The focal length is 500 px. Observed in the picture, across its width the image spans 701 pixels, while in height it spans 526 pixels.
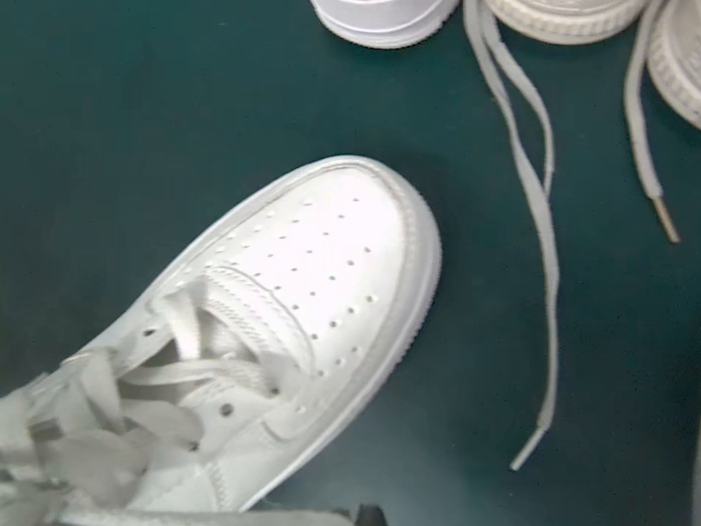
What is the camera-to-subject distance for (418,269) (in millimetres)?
184

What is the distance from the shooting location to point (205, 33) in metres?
0.276

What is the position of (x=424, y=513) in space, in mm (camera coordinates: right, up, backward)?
(29, -93, -200)

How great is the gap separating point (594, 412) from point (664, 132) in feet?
0.384

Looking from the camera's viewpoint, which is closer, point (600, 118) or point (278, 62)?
point (600, 118)

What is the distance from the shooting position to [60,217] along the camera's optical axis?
263mm

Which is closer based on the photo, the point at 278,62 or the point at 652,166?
the point at 652,166

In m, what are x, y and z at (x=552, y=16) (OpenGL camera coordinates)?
(0.087, 0.099, -0.218)

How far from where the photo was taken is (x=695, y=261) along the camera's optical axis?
20.6 centimetres

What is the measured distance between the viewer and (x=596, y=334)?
0.205 meters

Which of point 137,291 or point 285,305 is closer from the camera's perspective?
point 285,305

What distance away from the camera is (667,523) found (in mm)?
186

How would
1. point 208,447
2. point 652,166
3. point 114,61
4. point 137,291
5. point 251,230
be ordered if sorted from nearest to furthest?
point 208,447
point 251,230
point 652,166
point 137,291
point 114,61

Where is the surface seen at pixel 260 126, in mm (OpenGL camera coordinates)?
(-47, 66, -255)

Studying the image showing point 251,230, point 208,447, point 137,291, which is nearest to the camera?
point 208,447

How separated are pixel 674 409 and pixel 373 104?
177 millimetres

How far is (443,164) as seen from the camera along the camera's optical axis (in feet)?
0.768

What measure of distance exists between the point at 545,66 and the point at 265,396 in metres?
0.189

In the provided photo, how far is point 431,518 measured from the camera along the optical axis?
0.652 feet

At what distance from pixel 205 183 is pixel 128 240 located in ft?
0.160

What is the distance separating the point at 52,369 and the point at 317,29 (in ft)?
0.693

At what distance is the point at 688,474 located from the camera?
0.618ft

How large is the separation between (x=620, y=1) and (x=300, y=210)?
160 millimetres
